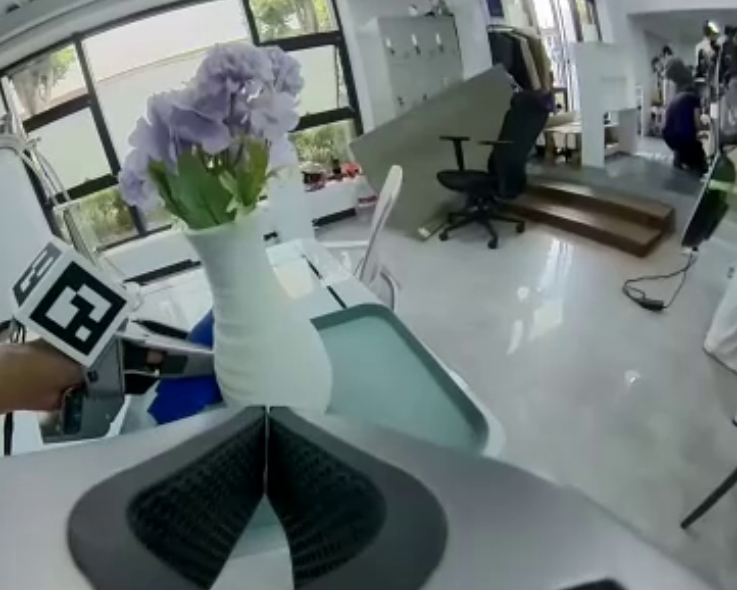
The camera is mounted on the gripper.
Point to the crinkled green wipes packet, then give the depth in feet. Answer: I don't see the crinkled green wipes packet anywhere in the frame.
Give a pixel on a pot, and its distance along the optical axis in feet. Answer: (248, 321), 0.7 ft
